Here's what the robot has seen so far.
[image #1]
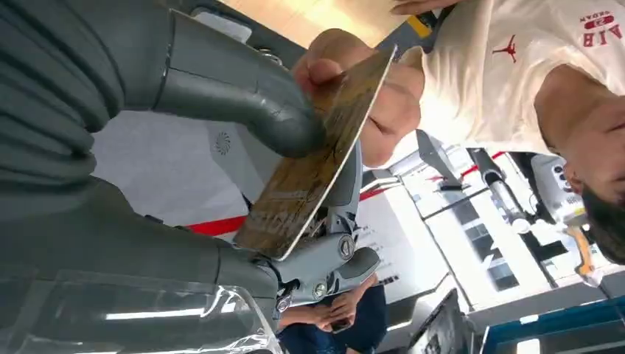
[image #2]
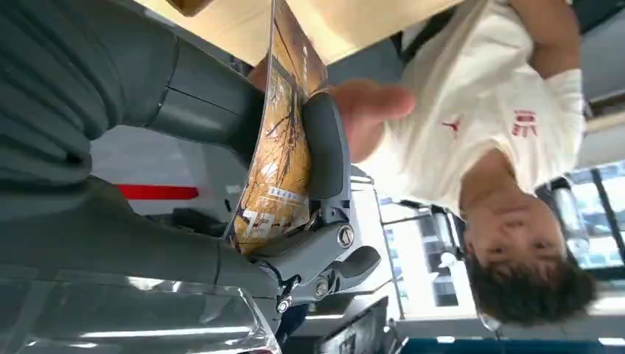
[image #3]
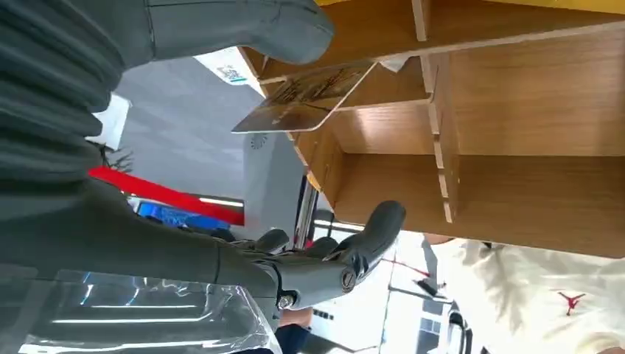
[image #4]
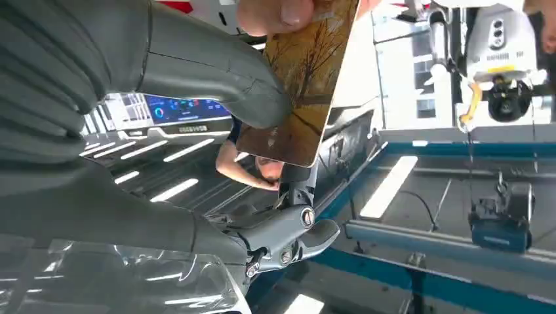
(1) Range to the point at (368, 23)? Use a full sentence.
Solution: Looking through the camera, the point at (368, 23) is about 5.32 m away.
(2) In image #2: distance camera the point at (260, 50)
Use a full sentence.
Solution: The camera sees the point at (260, 50) at a depth of 0.56 m.
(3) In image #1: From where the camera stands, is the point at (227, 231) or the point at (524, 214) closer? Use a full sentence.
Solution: The point at (227, 231) and the point at (524, 214) differ in depth, and the closer of them is the point at (227, 231).
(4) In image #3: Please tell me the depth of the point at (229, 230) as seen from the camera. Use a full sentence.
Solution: The z-distance from the camera to the point at (229, 230) is 1.22 m.
